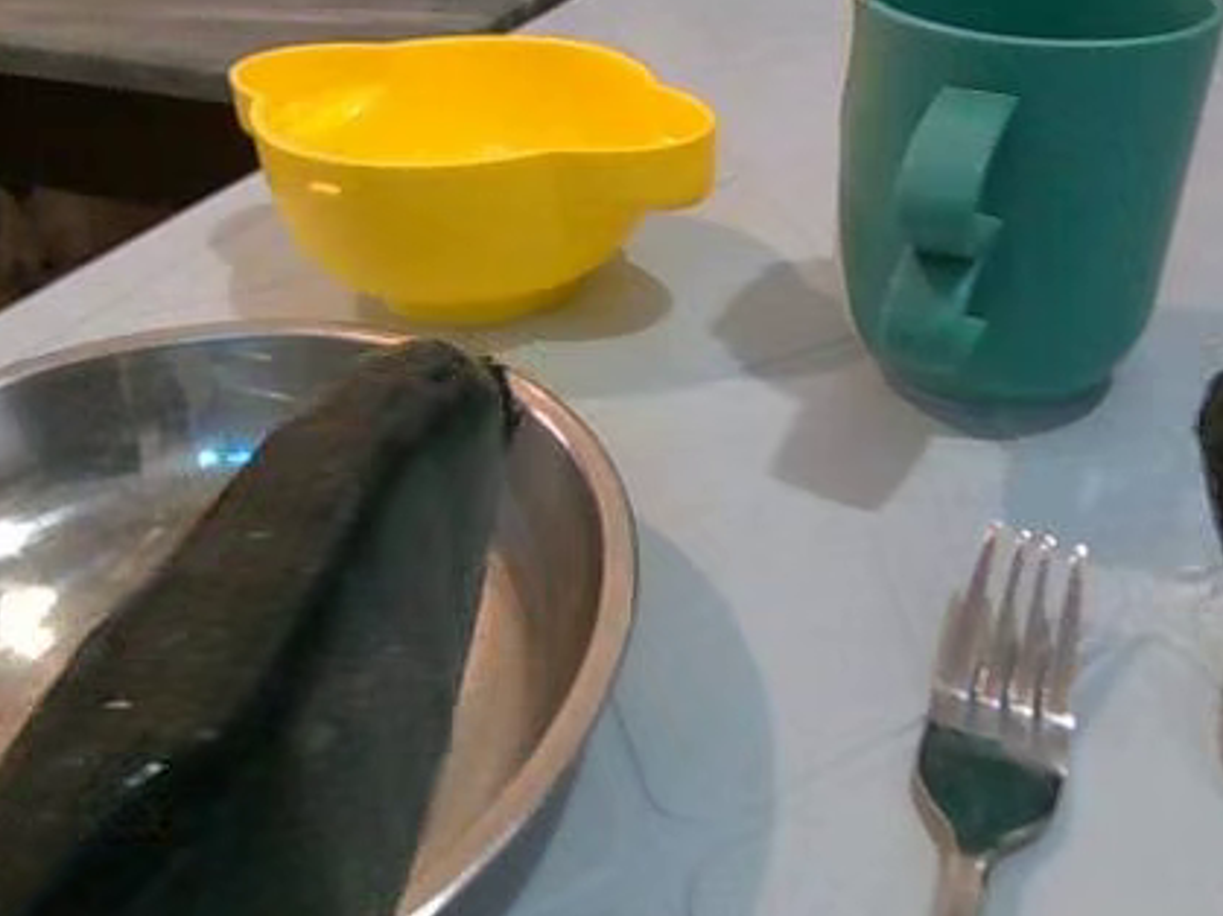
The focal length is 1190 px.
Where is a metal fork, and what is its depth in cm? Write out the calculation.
Pixel: (996, 742)
Endpoints: (918, 771), (1059, 797)
Span in the image = sqrt((1059 - 918)^2 + (797 - 771)^2) = 143 px
Physical span ≈ 2.2 cm
Depth = focal length * physical span / span in the image = 1190 * 2.2 / 143 = 18.3 cm
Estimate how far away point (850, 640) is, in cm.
21.4
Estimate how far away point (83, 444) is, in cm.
22.9
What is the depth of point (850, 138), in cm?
26.0
